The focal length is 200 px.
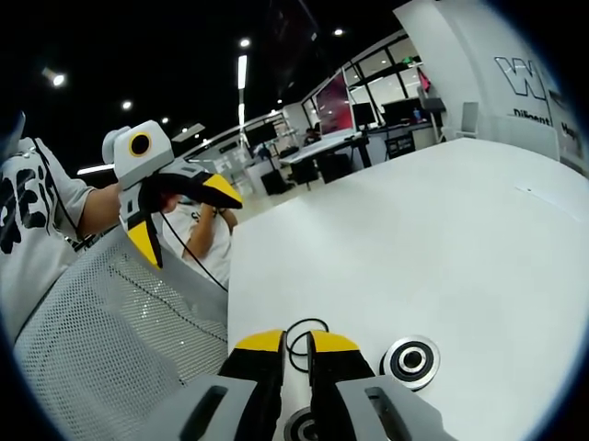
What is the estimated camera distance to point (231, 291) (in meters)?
0.268

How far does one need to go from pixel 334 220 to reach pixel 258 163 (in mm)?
3602

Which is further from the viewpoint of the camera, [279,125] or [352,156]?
[279,125]

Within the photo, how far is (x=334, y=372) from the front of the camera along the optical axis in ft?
0.210

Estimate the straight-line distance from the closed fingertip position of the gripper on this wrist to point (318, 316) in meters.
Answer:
0.061

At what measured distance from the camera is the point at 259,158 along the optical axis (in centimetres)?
356.9

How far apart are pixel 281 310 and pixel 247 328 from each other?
4.5 cm

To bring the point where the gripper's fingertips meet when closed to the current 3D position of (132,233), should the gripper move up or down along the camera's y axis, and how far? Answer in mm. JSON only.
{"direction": "up", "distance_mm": 63}

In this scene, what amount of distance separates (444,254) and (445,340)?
0.109m

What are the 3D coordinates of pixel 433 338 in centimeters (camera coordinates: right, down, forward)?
(10.9, 8.3, 11.0)

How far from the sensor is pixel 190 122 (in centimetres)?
333.6

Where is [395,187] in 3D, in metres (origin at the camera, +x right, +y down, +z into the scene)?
(0.219, -0.104, 0.383)

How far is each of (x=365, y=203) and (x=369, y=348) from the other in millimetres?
292

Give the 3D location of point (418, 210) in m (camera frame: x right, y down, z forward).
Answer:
(0.201, -0.040, 0.273)

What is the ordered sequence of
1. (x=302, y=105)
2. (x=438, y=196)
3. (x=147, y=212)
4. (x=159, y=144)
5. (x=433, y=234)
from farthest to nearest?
(x=302, y=105), (x=438, y=196), (x=433, y=234), (x=159, y=144), (x=147, y=212)

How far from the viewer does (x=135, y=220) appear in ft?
0.426

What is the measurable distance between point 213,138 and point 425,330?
564.5cm

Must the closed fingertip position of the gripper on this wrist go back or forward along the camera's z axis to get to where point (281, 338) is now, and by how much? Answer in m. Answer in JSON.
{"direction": "back", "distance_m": 0.035}

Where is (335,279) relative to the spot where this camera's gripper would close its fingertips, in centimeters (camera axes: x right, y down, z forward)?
(4.1, -1.0, 9.2)

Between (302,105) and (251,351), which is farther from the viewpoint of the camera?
(302,105)

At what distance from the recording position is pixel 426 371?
3.13 inches

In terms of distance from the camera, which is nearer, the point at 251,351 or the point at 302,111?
the point at 251,351

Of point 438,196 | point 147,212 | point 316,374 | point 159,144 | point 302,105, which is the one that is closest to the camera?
point 316,374

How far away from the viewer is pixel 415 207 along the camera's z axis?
28.6cm

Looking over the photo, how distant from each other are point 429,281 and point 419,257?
0.129 feet

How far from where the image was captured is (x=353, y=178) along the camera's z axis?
0.537m

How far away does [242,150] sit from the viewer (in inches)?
172.82
